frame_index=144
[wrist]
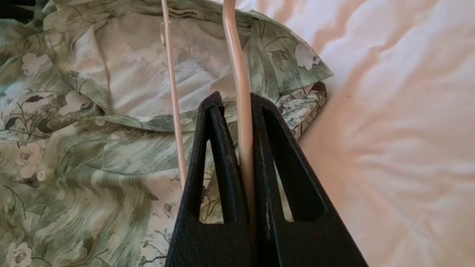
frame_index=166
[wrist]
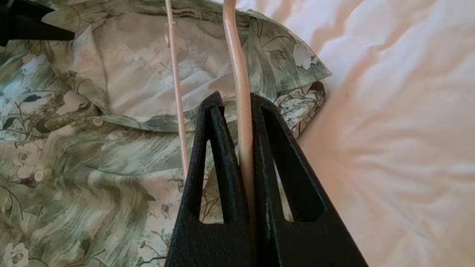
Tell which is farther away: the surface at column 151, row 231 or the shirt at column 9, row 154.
The shirt at column 9, row 154
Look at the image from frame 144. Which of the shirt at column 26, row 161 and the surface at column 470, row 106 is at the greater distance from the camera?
The shirt at column 26, row 161
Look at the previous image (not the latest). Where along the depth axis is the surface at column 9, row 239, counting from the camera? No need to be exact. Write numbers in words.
Three hundred eighty-nine millimetres
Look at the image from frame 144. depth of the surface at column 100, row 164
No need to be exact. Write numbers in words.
Three hundred ninety-eight millimetres
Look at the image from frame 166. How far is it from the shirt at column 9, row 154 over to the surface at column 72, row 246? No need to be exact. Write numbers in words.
One hundred fifty-five millimetres
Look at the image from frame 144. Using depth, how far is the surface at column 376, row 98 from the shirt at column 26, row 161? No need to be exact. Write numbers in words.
Four hundred millimetres
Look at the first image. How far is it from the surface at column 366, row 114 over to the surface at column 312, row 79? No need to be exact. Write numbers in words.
Sixty-five millimetres
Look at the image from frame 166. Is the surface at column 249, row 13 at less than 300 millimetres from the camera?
Nope
